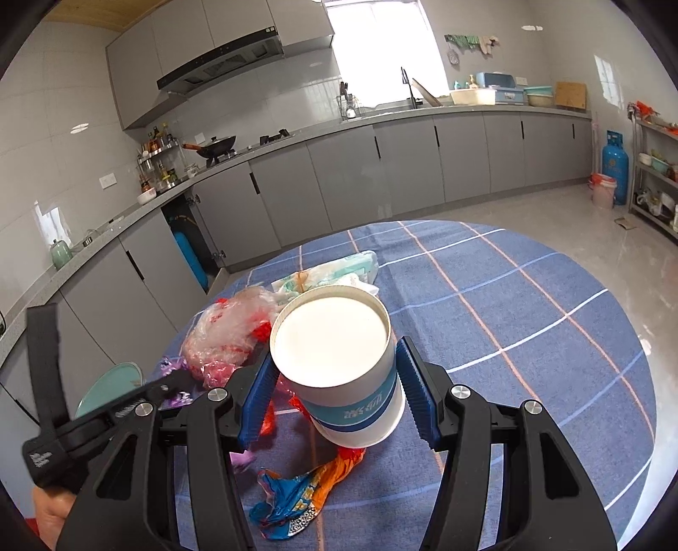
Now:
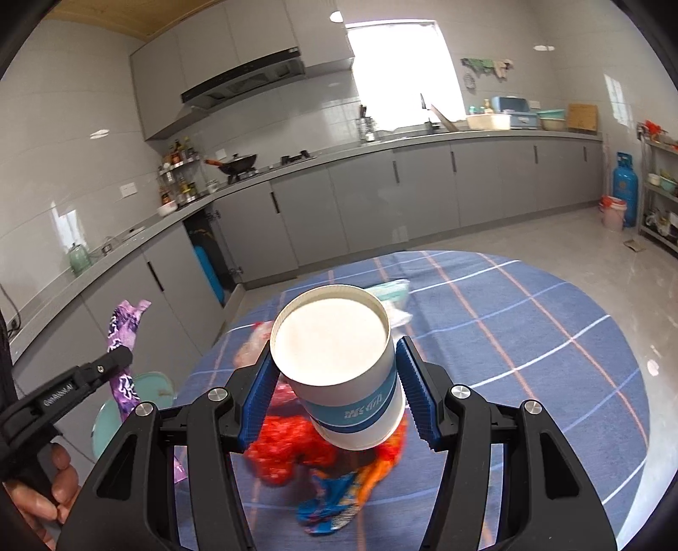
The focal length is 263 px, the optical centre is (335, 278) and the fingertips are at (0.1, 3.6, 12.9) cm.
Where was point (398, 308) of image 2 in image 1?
[366, 281]
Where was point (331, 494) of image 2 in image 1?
[283, 497]
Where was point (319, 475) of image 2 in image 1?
[269, 475]
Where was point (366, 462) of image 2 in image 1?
[324, 461]
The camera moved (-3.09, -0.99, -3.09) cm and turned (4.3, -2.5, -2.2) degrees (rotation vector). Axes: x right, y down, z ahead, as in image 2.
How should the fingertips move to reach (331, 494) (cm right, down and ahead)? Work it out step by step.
In image 1: (283, 497)
Lens distortion: too large to triangulate
Depth ≈ 14.2 cm
Right of the camera ≈ -0.3 cm
Down from the camera ≈ 15.7 cm
Offset = (right, down, depth) - fingertips = (-0.3, 15.7, 14.2) - (0.1, 3.6, 12.9) = (-0.4, 12.1, 1.3) cm
Would closing now pinch that exact spot? no
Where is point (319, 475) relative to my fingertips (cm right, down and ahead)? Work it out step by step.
In image 1: (269, 475)
Lens distortion: too large to triangulate
Depth ≈ 15.9 cm
Right of the camera ≈ -1.2 cm
Down from the camera ≈ 15.1 cm
Offset = (right, down, depth) - fingertips = (-1.2, 15.1, 15.9) - (0.1, 3.6, 12.9) = (-1.3, 11.5, 3.0) cm
Would closing now pinch that exact spot? no
